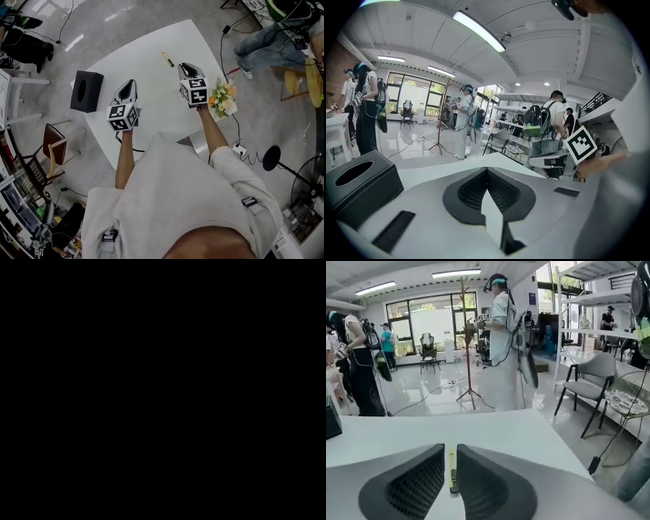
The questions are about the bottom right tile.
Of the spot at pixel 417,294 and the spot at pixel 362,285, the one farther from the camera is the spot at pixel 417,294.
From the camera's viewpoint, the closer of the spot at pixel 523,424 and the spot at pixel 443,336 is the spot at pixel 523,424.
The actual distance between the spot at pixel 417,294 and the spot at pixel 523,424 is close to 4.9 m.
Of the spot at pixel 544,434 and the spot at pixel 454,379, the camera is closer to the spot at pixel 544,434.
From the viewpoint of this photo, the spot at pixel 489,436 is 0.3 m away.
